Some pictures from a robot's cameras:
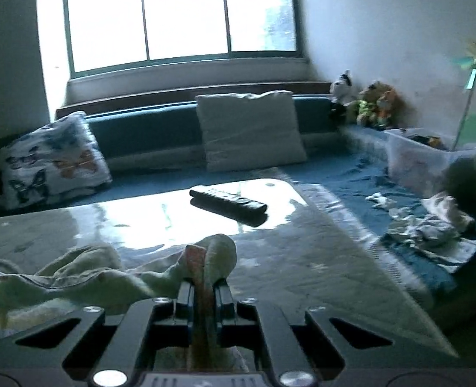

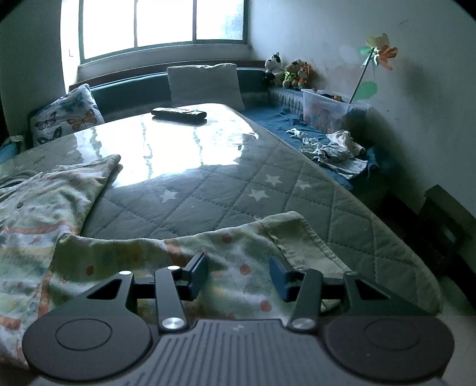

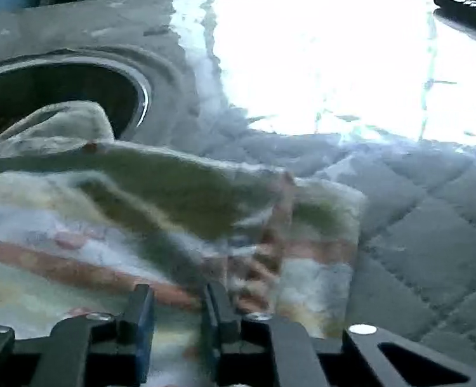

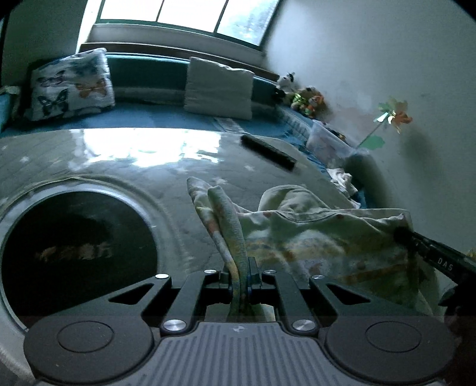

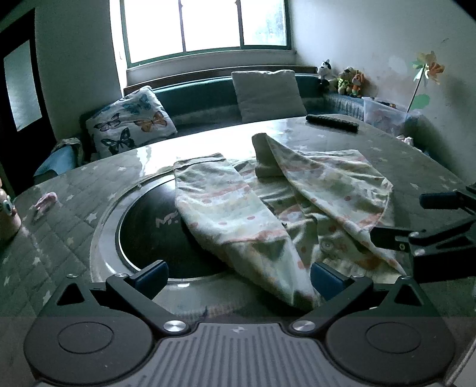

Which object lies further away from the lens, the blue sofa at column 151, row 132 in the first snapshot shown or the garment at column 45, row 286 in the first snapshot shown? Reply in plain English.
The blue sofa, I'd say.
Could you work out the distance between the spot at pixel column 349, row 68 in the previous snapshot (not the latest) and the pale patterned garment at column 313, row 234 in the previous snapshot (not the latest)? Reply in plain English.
Around 1933 millimeters, point to point.
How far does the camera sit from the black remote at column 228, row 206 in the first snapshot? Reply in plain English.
554 millimeters from the camera.
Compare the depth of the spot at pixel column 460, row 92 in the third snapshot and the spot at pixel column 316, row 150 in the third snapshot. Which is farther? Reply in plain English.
The spot at pixel column 460, row 92 in the third snapshot is the more distant one.
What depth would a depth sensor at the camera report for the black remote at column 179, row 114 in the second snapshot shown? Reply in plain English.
Looks like 489 millimeters.
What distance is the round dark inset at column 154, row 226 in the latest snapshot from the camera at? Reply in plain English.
299 millimeters.
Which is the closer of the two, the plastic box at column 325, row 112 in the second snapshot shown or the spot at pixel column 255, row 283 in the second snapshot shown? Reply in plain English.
It looks like the spot at pixel column 255, row 283 in the second snapshot shown is nearer.
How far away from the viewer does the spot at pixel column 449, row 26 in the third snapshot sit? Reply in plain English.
The spot at pixel column 449, row 26 in the third snapshot sits about 450 millimeters away.
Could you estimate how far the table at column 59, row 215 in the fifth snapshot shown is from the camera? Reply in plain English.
About 334 millimeters from the camera.
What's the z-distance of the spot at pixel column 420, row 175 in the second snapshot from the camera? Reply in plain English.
Somewhere near 943 millimeters.
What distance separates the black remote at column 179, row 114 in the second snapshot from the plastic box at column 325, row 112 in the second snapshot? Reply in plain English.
Around 1091 millimeters, point to point.
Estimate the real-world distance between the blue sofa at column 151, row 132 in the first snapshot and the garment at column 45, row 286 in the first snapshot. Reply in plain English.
My estimate is 1731 millimeters.
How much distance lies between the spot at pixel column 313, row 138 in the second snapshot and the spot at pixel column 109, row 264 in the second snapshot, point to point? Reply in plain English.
Straight line: 1244 millimeters.
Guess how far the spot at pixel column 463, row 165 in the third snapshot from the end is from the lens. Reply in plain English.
Around 253 millimeters.
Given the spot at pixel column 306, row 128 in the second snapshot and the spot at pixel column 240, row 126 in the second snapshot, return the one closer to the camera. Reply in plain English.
Looks like the spot at pixel column 240, row 126 in the second snapshot.
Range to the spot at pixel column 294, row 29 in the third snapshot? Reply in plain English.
Roughly 442 millimeters from the viewpoint.
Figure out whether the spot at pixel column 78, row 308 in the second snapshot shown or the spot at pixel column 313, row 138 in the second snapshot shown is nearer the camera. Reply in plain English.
The spot at pixel column 78, row 308 in the second snapshot shown, it seems.
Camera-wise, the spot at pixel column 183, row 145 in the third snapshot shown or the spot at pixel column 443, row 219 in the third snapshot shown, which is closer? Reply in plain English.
The spot at pixel column 443, row 219 in the third snapshot shown is closest.
